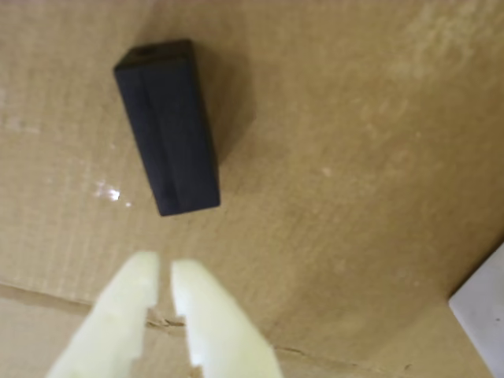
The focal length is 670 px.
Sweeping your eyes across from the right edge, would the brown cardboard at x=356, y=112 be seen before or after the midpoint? before
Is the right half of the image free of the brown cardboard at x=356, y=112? no
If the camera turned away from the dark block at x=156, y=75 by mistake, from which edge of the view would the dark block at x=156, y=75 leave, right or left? left
